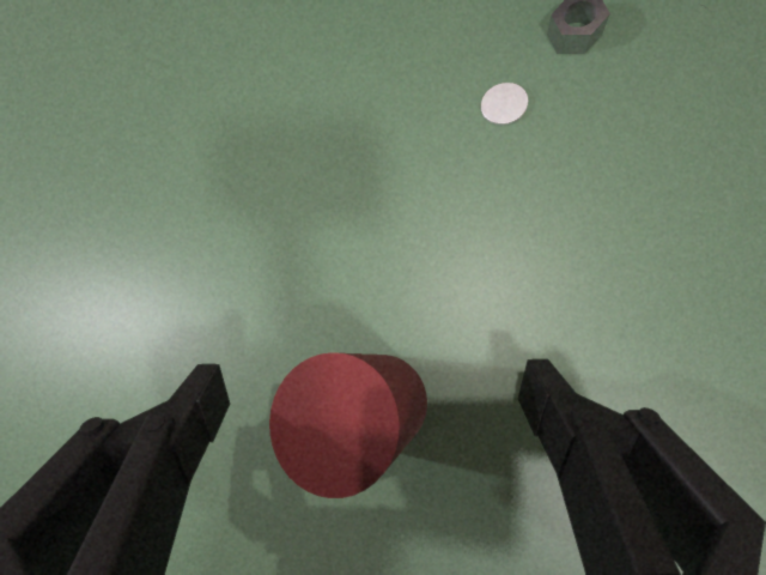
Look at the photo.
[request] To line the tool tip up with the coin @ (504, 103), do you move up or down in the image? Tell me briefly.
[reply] In the picture, up.
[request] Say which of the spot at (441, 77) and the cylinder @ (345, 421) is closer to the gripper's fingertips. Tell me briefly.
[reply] Pretty sure it's the cylinder @ (345, 421).
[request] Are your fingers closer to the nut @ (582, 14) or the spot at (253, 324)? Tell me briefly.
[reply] The spot at (253, 324) is closer.
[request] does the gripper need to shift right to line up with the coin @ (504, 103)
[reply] Yep.
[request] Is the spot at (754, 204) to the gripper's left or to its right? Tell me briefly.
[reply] Easy: right.
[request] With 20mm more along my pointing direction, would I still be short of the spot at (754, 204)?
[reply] Yep.
